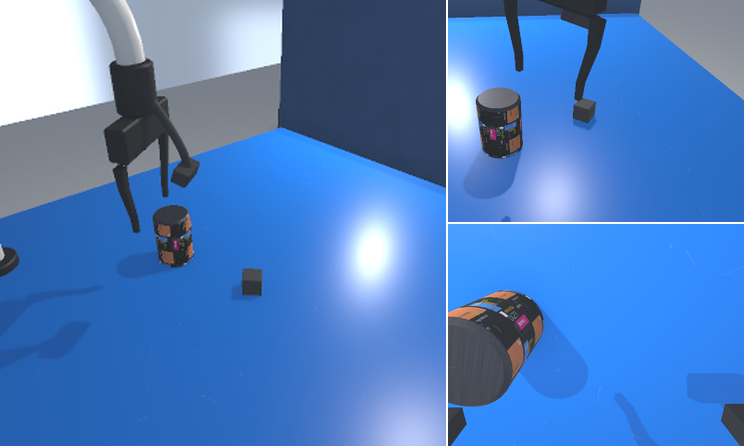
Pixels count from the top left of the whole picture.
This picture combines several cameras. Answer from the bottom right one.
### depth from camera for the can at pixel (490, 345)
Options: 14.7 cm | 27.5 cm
14.7 cm

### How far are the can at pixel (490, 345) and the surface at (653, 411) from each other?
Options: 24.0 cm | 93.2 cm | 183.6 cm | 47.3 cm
24.0 cm

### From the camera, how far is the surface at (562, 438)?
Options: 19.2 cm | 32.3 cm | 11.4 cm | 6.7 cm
32.3 cm

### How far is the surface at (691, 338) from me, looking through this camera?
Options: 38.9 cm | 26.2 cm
26.2 cm

